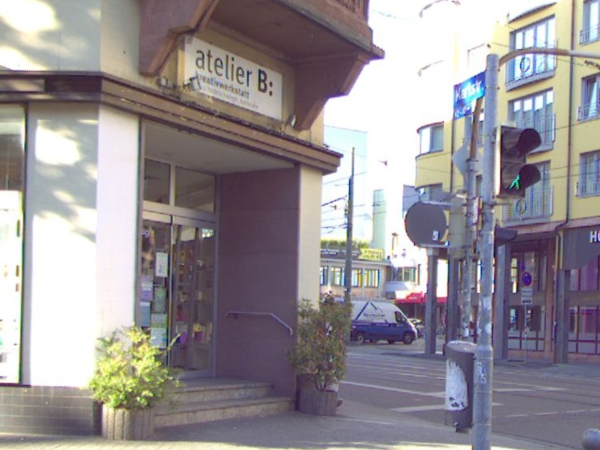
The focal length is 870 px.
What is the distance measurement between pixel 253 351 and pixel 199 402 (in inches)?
75.2

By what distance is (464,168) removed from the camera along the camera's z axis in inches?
1510

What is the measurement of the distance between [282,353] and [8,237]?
12.5ft

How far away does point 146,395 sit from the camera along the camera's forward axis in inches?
338

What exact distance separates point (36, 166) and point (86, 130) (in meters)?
0.61

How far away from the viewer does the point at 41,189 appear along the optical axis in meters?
8.92

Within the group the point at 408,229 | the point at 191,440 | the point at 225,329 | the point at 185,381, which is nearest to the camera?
the point at 191,440

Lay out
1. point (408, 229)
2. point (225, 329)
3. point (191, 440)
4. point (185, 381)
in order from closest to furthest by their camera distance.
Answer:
point (191, 440) < point (185, 381) < point (408, 229) < point (225, 329)

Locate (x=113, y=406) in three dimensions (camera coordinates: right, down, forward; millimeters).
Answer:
(-1810, 1713, 8468)

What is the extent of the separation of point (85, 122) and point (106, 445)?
3069 millimetres

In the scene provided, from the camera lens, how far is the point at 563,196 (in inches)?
1284

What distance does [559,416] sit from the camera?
44.3ft

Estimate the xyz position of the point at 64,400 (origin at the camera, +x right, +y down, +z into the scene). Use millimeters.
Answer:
(-2323, 1683, 8643)

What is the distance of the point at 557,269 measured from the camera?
32685mm

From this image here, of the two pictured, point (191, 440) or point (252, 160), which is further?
point (252, 160)

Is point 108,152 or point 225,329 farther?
point 225,329

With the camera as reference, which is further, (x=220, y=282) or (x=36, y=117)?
(x=220, y=282)

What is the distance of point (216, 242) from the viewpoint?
486 inches

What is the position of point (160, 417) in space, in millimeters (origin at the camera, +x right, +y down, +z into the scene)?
(-1501, 2004, 9358)

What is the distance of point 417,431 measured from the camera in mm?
10028

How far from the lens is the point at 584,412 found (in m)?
14.0

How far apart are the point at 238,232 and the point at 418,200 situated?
8.46 feet

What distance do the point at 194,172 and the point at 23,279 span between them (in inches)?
209
